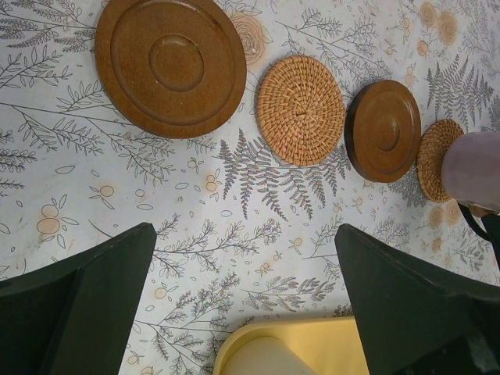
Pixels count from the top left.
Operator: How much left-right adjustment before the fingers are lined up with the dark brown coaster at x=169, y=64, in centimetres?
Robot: Left: 5.5 cm
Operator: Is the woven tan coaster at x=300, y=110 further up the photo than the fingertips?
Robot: Yes
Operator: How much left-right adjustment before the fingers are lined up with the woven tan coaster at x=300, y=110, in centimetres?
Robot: Right: 4.8 cm
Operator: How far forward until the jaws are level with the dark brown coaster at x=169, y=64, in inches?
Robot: Approximately 5.1 in
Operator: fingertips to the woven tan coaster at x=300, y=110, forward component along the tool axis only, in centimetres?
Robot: Approximately 15.2 cm
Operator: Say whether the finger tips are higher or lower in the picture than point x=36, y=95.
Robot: Lower
